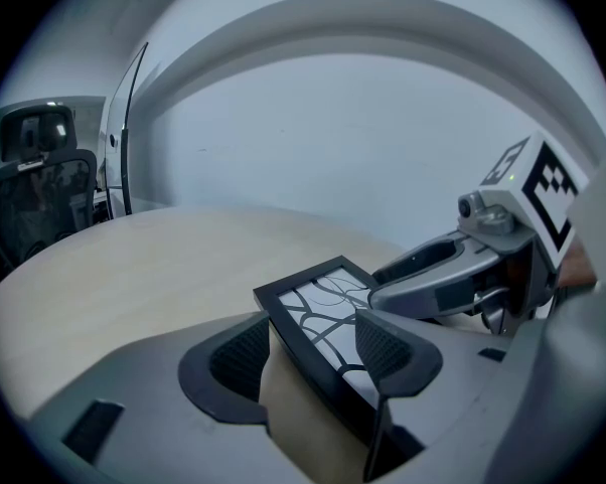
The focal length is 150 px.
distance camera to the spot at pixel [331, 351] - 8.6 centimeters
the spot at pixel [408, 177] z-depth - 36.8 centimeters
Euclidean the spot at pixel [408, 177]–the spot at pixel [205, 152] - 84.4 centimeters
farther target (the spot at pixel [193, 278], the spot at pixel [192, 309]) - the spot at pixel [193, 278]
the spot at pixel [205, 152] distance to camera - 60.0 centimeters
the spot at pixel [309, 373] distance from lens - 7.4 centimeters
camera-to-spot at pixel [383, 193] distance - 41.2 centimeters
the spot at pixel [192, 309] to the spot at pixel [309, 373] dist - 13.1 centimeters
